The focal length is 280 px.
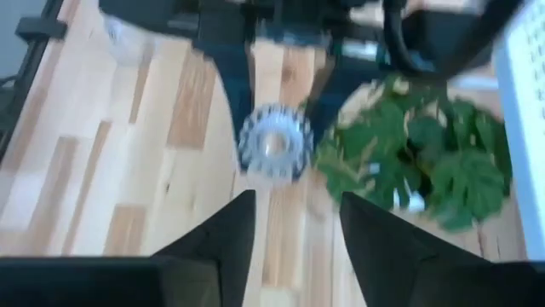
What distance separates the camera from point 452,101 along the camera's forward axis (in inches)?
9.73

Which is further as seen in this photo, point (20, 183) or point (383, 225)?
point (20, 183)

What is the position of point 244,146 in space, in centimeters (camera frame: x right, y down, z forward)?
(-1.5, -0.5, 14.2)

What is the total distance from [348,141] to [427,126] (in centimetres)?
6.8

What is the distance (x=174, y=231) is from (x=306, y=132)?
234mm

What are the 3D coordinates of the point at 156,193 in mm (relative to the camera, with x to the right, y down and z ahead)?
(-138, 44, 321)

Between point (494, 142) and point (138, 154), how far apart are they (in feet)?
1.168

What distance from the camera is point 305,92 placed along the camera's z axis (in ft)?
1.221

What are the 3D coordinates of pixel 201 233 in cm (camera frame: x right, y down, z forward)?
(-1.8, 2.0, 7.0)

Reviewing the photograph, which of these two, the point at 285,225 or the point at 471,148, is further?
the point at 285,225

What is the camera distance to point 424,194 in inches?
9.97

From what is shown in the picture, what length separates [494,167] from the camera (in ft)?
0.681

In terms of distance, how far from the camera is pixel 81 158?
1.075 ft

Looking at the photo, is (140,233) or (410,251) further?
(140,233)

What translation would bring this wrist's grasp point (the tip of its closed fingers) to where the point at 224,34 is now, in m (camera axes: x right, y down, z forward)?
(-0.033, -0.073, 0.016)

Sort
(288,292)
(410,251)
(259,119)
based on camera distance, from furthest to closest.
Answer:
(288,292), (259,119), (410,251)

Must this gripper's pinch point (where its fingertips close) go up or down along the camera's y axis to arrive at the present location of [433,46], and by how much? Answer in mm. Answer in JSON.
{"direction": "up", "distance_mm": 64}

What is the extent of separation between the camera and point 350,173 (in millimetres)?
251

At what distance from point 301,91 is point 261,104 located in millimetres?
57

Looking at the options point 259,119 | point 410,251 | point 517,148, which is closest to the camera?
point 410,251

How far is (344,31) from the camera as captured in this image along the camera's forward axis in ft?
0.432

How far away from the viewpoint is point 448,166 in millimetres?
216

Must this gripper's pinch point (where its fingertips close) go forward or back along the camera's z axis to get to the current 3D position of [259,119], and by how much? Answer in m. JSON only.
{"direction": "forward", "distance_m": 0.028}

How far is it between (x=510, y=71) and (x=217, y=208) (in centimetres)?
29.9

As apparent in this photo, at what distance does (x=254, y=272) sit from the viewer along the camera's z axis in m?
0.303

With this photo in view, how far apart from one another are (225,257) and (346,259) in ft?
0.927

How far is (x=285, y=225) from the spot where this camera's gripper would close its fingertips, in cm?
21.9
